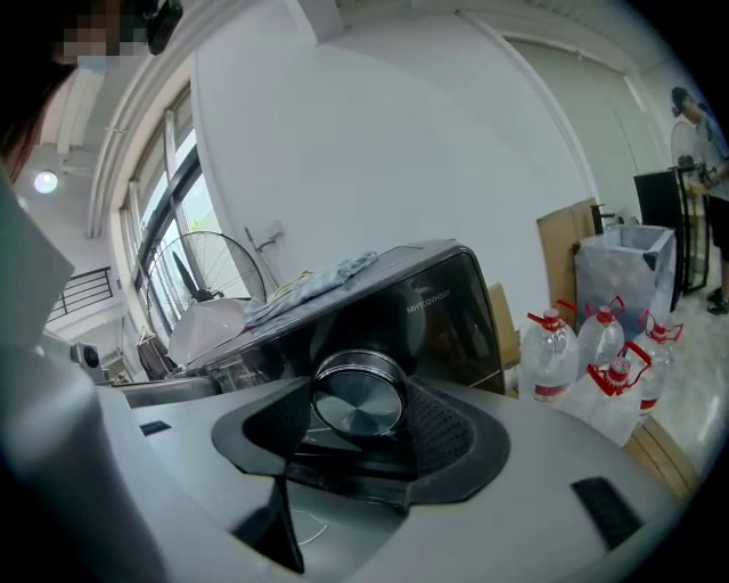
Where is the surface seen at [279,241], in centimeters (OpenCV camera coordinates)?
(-45.0, -27.4, 86.8)

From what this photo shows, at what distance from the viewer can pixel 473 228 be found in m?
0.731

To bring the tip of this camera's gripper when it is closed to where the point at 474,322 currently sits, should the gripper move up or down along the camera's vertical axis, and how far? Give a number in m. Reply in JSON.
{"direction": "up", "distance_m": 0.033}

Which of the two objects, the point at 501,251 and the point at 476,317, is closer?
the point at 476,317

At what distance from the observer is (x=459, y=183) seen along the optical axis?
26.85 inches

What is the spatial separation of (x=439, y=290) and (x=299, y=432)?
0.364ft

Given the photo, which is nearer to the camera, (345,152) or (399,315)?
(399,315)

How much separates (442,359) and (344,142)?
3.235 feet

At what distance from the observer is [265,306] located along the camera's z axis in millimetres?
242

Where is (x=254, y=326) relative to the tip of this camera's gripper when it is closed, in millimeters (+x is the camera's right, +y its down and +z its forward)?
(-155, -2, 127)

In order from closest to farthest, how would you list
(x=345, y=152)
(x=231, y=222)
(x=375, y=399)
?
(x=375, y=399) < (x=345, y=152) < (x=231, y=222)

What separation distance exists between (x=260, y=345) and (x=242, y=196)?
3.685 ft

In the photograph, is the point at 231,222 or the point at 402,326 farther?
the point at 231,222

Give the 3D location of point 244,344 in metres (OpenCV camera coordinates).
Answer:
(-0.096, 0.043, 0.122)

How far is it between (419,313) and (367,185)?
0.827 meters

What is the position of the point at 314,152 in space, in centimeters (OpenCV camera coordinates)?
(-24.0, -71.2, 71.7)

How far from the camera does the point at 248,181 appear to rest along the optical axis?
31.15 inches

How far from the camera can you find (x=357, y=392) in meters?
0.088

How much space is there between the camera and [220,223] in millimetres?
875

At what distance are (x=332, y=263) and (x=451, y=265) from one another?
81.2 cm

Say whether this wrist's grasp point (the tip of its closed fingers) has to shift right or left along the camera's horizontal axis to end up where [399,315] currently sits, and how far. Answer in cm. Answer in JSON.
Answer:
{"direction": "right", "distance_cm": 2.9}

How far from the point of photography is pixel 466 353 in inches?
4.09

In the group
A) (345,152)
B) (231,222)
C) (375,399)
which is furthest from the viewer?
(231,222)

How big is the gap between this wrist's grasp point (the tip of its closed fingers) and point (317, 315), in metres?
0.044

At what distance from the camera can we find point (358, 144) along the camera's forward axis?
687 mm

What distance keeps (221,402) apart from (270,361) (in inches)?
2.92

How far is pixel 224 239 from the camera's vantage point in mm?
729
